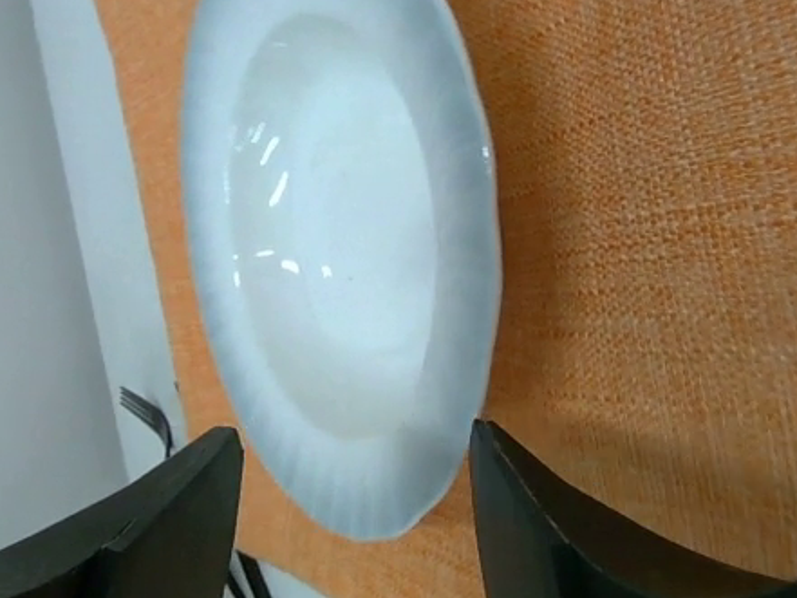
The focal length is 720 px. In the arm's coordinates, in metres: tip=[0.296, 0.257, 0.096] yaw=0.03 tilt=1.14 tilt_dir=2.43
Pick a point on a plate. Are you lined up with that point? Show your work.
Plate: at (337, 147)
Spot straight below the gripper: (544, 397)
Error right in the image ≈ -0.081 m
Error up in the image ≈ 0.064 m
Image right, in the arm's axes = (cos(yaw), sin(yaw)) = (cos(0.03), sin(0.03)) = (1.000, 0.030)
Image up, in the arm's axes = (-sin(yaw), cos(yaw)) = (-0.030, 1.000)
Move = error right × image right + error up × image up = -0.081 × (1.000, 0.030) + 0.064 × (-0.030, 1.000) = (-0.083, 0.062) m
Goal = tip + move = (0.296, 0.257) + (-0.083, 0.062) = (0.213, 0.319) m
Distance to move = √((-0.083)² + 0.062²) = 0.104 m
Lined up (within 0.02 m)? 0.104 ≥ 0.02, so no
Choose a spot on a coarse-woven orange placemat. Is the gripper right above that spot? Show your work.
Coarse-woven orange placemat: at (720, 87)
Spot straight below the gripper: (544, 397)
Error right in the image ≈ 0.043 m
Error up in the image ≈ 0.068 m
Image right, in the arm's axes = (cos(yaw), sin(yaw)) = (cos(0.03), sin(0.03)) = (1.000, 0.030)
Image up, in the arm's axes = (-sin(yaw), cos(yaw)) = (-0.030, 1.000)
Move = error right × image right + error up × image up = 0.043 × (1.000, 0.030) + 0.068 × (-0.030, 1.000) = (0.041, 0.069) m
Goal = tip + move = (0.296, 0.257) + (0.041, 0.069) = (0.337, 0.326) m
Distance to move = √(0.041² + 0.069²) = 0.080 m
Lined up (within 0.02 m)? 0.080 ≥ 0.02, so no
